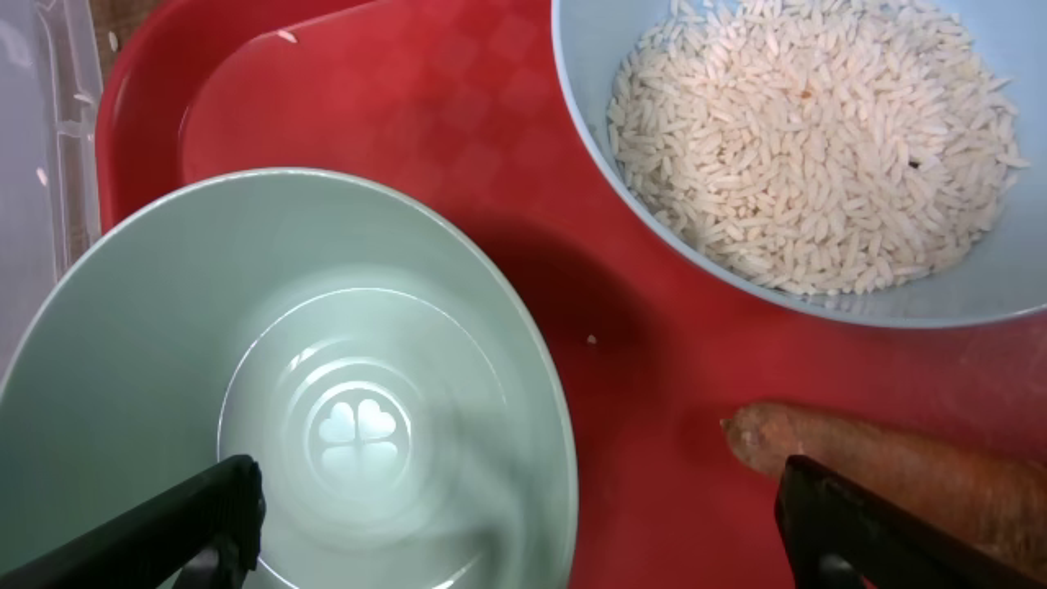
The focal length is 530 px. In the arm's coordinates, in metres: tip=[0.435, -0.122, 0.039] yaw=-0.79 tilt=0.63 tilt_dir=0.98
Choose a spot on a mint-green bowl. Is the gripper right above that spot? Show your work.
Mint-green bowl: pixel (328, 377)
Where the gripper would land: (528, 472)
Gap right in the picture ≈ -0.059 m
Gap up in the picture ≈ 0.020 m
Picture right, in the arm's axes = (cos(yaw), sin(yaw)) = (cos(-0.79), sin(-0.79)) = (0.704, -0.710)
Picture up, in the arm's axes = (-sin(yaw), cos(yaw)) = (0.710, 0.704)
Move = gap right · picture right + gap up · picture up = -0.059 · (0.704, -0.710) + 0.020 · (0.710, 0.704) = (-0.027, 0.056) m
Goal = tip + move = (0.435, -0.122) + (-0.027, 0.056) = (0.408, -0.066) m
Length of the move = √((-0.027)² + 0.056²) = 0.062 m
Lined up (within 0.02 m)? 0.062 ≥ 0.02, so no
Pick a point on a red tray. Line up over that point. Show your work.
Red tray: pixel (571, 246)
Where the gripper would land: (528, 472)
Gap right in the picture ≈ 0.008 m
Gap up in the picture ≈ 0.054 m
Picture right, in the arm's axes = (cos(yaw), sin(yaw)) = (cos(-0.79), sin(-0.79)) = (0.704, -0.710)
Picture up, in the arm's axes = (-sin(yaw), cos(yaw)) = (0.710, 0.704)
Move = gap right · picture right + gap up · picture up = 0.008 · (0.704, -0.710) + 0.054 · (0.710, 0.704) = (0.044, 0.032) m
Goal = tip + move = (0.435, -0.122) + (0.044, 0.032) = (0.479, -0.090) m
Length of the move = √(0.044² + 0.032²) = 0.054 m
Lined up before the move (within 0.02 m)? 0.054 ≥ 0.02, so no
